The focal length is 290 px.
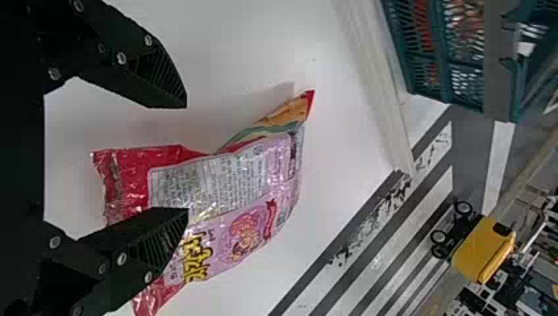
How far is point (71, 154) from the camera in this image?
0.756 ft

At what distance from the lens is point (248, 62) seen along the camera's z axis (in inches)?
11.61

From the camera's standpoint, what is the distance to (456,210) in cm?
371.8

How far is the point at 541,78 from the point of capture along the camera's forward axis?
385 millimetres

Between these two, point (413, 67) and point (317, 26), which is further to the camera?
point (413, 67)

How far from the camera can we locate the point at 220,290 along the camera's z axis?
420mm

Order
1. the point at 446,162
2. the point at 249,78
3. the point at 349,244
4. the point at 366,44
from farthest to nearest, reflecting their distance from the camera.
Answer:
the point at 446,162 > the point at 349,244 > the point at 366,44 > the point at 249,78

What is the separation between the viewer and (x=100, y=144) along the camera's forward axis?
24.4cm

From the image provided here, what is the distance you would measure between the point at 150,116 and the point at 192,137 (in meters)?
0.047

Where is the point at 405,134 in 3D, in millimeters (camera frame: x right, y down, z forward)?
(202, -36, 471)

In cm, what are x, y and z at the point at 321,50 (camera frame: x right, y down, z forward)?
(4.6, -12.7, 34.1)

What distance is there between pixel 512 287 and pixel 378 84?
9441 millimetres

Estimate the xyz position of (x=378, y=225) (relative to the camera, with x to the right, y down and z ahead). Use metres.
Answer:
(0.855, 0.623, 2.572)

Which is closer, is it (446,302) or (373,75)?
(373,75)

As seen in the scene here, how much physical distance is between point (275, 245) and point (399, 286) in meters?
4.118

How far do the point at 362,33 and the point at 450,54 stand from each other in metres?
0.123

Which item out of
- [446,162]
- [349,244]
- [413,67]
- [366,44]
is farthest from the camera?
[446,162]

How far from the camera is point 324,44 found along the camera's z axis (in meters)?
0.339

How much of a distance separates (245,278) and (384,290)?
3713mm

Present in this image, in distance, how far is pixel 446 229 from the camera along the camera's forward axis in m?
4.090

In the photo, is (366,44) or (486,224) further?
(486,224)

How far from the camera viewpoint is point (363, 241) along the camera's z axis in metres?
2.533

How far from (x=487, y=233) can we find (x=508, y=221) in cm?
385.3
